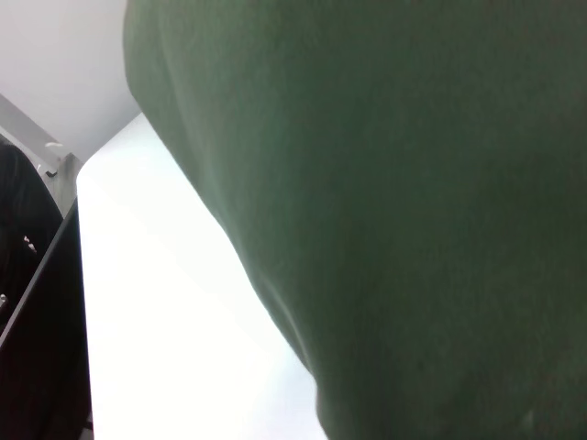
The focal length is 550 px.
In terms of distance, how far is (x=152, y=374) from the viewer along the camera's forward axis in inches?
13.34

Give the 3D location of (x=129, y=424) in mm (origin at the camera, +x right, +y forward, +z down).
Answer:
(-97, 322, 116)

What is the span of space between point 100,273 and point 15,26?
289 millimetres

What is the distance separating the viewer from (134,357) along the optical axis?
358 mm

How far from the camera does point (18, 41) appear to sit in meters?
0.572

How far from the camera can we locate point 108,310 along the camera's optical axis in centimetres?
41.1

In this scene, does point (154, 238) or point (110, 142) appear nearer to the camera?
point (154, 238)

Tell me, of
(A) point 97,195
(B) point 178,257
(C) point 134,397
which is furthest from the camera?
(A) point 97,195

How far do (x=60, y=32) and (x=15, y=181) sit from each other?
1.243 metres

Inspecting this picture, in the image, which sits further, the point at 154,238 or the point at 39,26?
the point at 39,26

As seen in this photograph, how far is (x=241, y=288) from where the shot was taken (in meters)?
0.340

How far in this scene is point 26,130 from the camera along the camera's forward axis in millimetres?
2440

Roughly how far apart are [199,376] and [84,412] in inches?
14.76

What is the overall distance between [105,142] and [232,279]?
37.6 centimetres

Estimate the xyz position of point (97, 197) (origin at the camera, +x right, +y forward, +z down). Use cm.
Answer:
(-19.8, 54.9, -2.5)

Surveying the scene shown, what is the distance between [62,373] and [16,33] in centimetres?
35.5

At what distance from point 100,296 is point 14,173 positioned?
142.9cm

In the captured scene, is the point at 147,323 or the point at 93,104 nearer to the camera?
the point at 147,323

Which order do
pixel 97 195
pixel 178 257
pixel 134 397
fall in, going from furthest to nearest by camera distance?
pixel 97 195, pixel 178 257, pixel 134 397

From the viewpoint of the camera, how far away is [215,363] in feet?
1.030

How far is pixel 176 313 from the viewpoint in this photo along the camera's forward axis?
1.190 ft

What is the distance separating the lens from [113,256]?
0.460 meters

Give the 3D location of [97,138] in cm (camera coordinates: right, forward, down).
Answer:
(-23.4, 65.0, -9.7)
